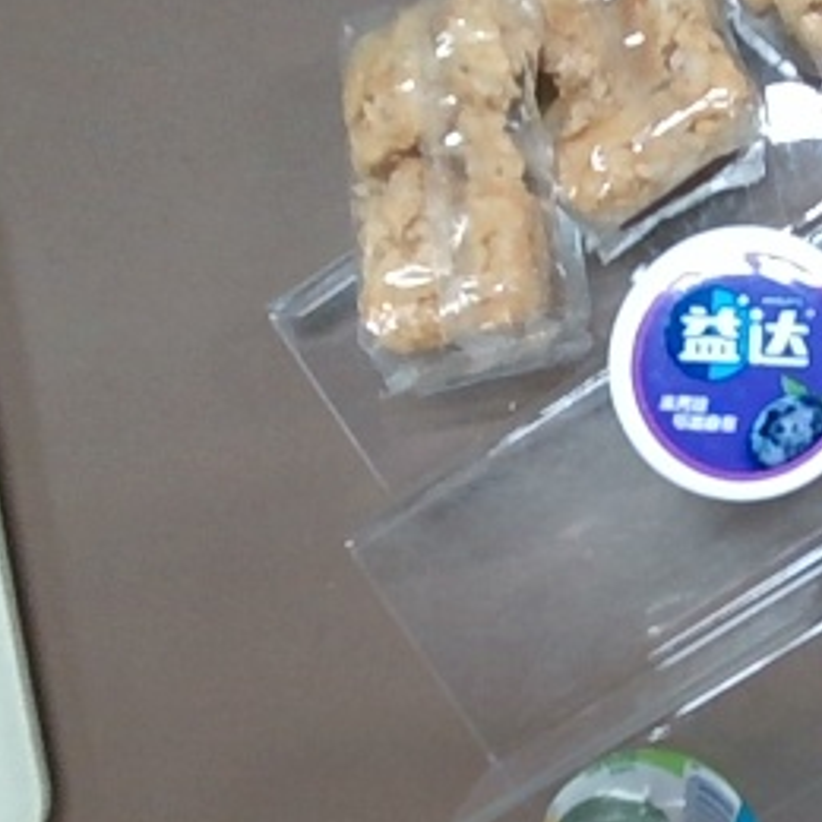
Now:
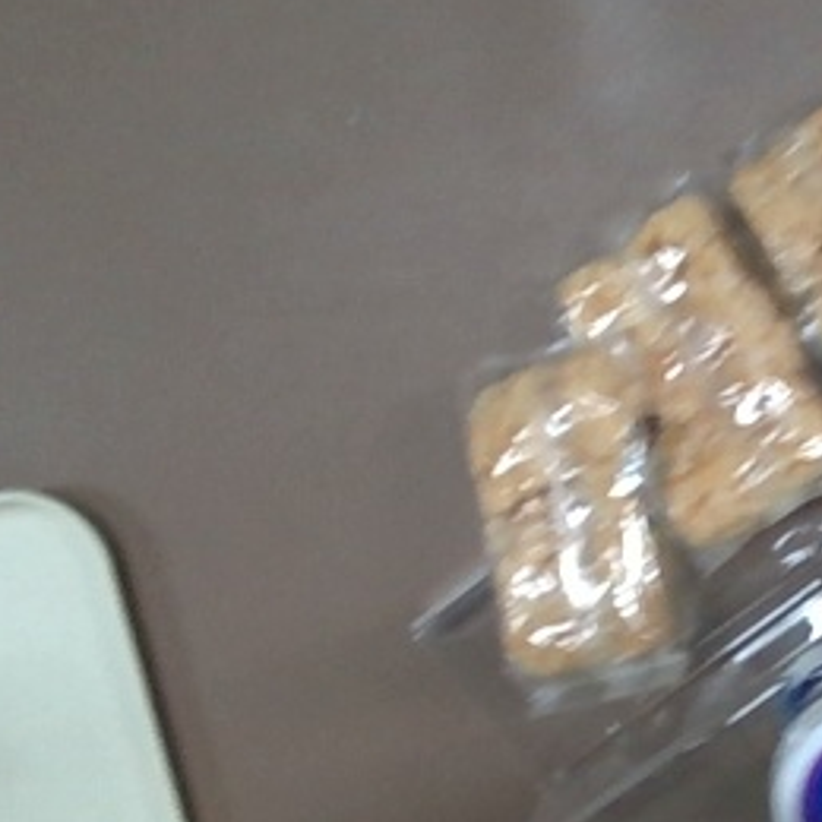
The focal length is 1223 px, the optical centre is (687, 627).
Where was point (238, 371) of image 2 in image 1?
[105, 19]
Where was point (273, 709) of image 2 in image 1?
[111, 411]
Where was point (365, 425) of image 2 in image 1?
[240, 91]
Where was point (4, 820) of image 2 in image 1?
out of view
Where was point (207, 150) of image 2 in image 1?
out of view
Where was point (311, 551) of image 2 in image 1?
[169, 232]
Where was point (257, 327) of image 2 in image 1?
out of view
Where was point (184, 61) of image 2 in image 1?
out of view
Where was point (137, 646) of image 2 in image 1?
out of view
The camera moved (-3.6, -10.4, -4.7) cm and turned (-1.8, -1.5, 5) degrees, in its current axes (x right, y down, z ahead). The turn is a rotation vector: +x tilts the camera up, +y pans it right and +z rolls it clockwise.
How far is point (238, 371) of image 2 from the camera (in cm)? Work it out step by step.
In image 1: (105, 19)
Lens distortion: too large to triangulate
Depth by eye ≈ 45.1 cm
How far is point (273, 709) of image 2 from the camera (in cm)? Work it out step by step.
In image 1: (111, 411)
Lens distortion: small
Without the rotation = (111, 411) rotated by (1.8, 1.5, -5) degrees = (129, 424)
Disparity in y = 424 - 709 = -285 px
Pixels from centre = 424 - 627 = -203 px
Depth = (focal length · move down - pixels from centre · move ahead) / disparity = (1223 · (-10.4) - (-203) · (-4.7)) / (-285) = (-12719.2 - 954.1) / (-285) = -13673.3 / (-285) = 48.0 cm
